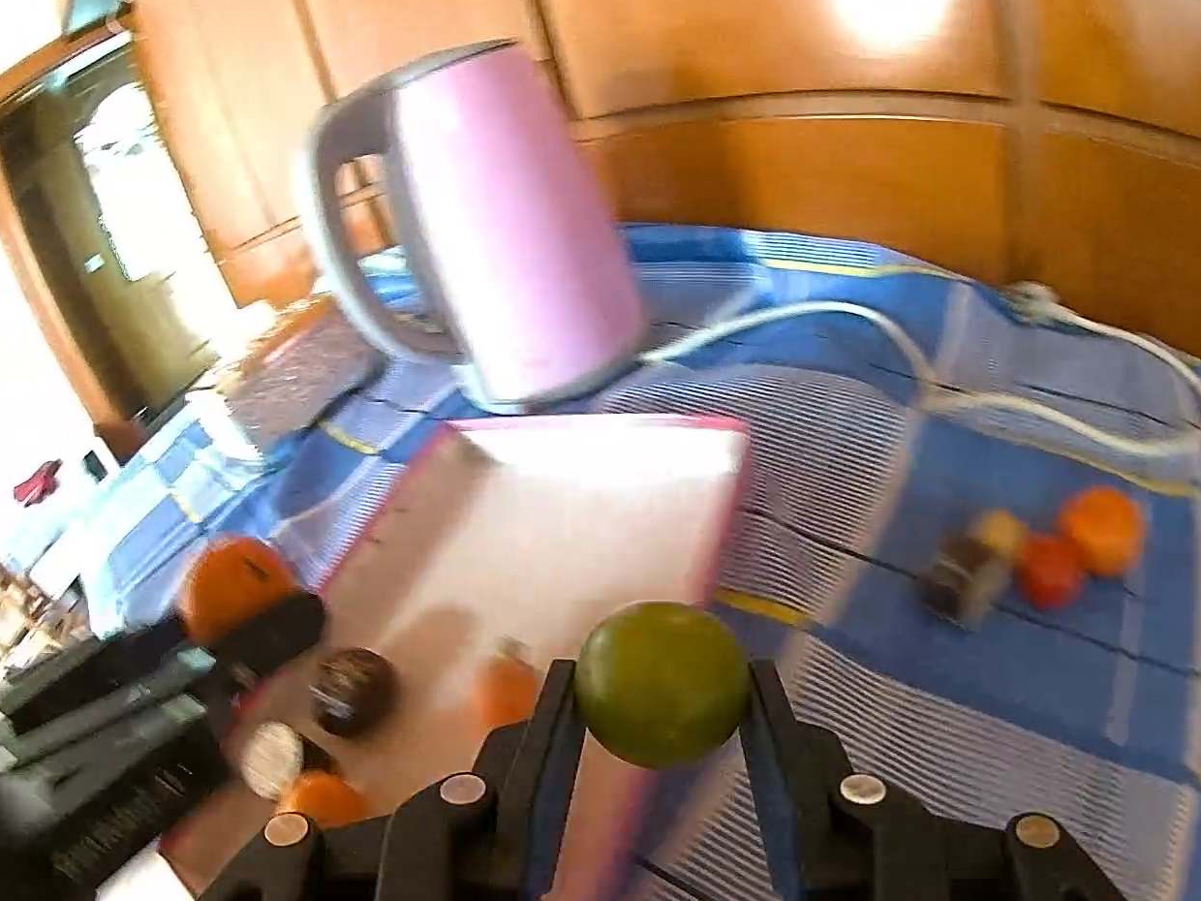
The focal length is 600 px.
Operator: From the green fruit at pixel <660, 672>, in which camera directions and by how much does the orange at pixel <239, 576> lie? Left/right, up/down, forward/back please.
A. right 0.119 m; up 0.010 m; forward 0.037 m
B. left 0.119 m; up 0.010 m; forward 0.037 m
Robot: B
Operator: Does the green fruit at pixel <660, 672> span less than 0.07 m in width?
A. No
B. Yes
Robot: B
